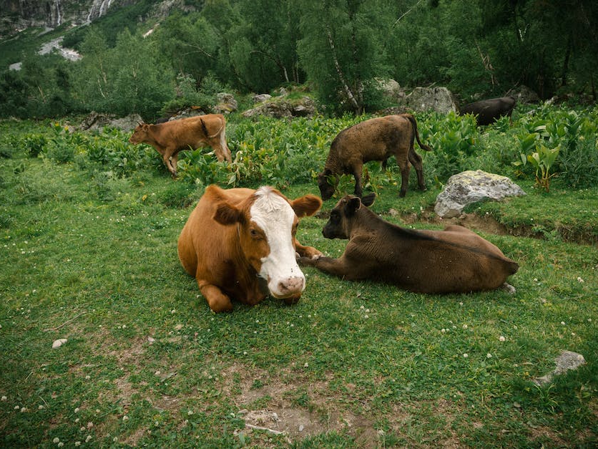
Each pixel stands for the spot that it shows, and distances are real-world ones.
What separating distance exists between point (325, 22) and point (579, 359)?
26.2 metres

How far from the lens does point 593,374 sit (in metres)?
3.28

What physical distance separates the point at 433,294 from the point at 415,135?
6186 millimetres

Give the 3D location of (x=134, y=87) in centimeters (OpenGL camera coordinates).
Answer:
(-1628, 1352, -3508)

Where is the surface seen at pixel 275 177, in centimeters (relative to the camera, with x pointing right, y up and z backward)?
(-71, 147, -1096)

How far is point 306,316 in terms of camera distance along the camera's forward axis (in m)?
4.73

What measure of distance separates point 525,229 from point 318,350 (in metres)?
5.78

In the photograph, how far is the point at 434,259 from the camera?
5.10 metres

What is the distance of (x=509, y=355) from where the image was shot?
376 centimetres

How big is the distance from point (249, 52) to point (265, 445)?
4402cm

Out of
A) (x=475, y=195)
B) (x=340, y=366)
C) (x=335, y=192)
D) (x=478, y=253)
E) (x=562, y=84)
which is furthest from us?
(x=562, y=84)

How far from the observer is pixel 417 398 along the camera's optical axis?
11.0 feet

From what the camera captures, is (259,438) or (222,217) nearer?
(259,438)

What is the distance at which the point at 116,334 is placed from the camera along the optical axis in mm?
4631

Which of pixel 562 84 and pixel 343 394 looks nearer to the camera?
pixel 343 394

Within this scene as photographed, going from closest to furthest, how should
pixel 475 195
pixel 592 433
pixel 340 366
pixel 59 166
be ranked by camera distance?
pixel 592 433 < pixel 340 366 < pixel 475 195 < pixel 59 166

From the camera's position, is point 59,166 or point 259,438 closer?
point 259,438

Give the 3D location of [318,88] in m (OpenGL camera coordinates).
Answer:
(1.59, 10.80, -27.83)

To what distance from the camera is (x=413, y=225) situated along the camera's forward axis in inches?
320

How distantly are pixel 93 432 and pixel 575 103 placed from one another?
26919mm

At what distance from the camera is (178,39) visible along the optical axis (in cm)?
4846

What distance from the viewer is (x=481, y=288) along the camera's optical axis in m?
5.04

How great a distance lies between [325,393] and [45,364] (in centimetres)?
328
